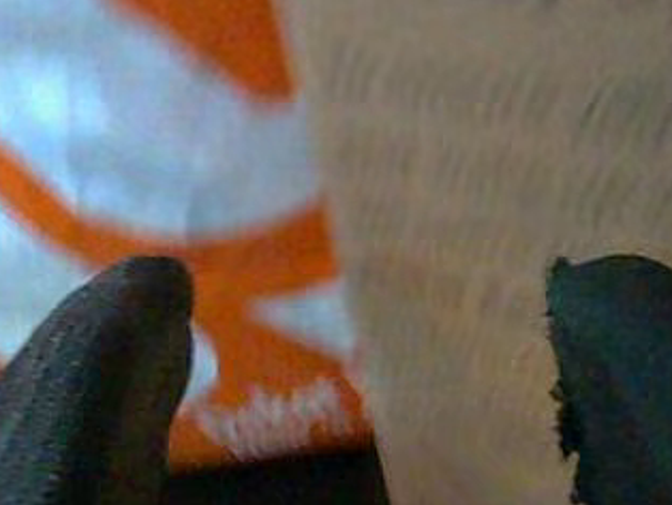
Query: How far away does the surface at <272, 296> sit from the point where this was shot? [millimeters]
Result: 254 millimeters, roughly.
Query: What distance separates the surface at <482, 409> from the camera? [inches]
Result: Maybe 6.0 inches.
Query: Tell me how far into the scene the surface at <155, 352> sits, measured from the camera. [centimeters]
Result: It's 8.6 centimeters away.
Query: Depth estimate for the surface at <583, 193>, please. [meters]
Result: Roughly 0.107 meters.
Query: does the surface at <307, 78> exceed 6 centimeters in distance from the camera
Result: Yes.
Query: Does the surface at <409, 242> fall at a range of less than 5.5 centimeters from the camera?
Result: No.
